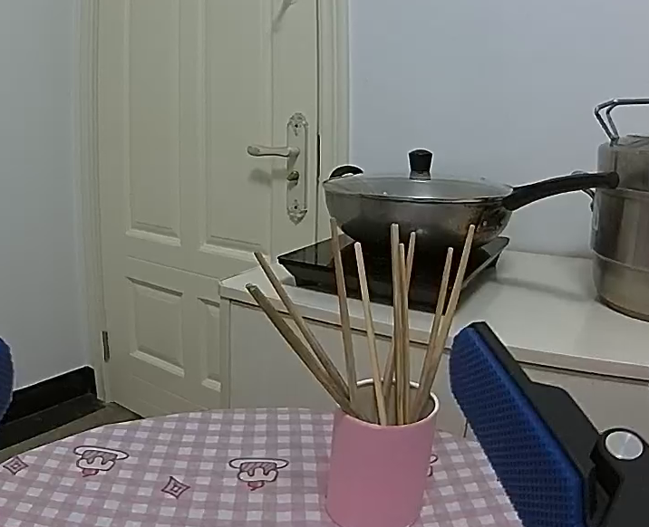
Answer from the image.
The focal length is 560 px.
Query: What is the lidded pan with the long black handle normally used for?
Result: Cooking food
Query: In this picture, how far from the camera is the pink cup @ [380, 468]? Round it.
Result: Approximately 16 in
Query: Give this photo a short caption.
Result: Kitchen corner with a checkered tablecloth
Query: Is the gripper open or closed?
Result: The gripper looks open, with its blue pads spread wide apart at the left and right edges.
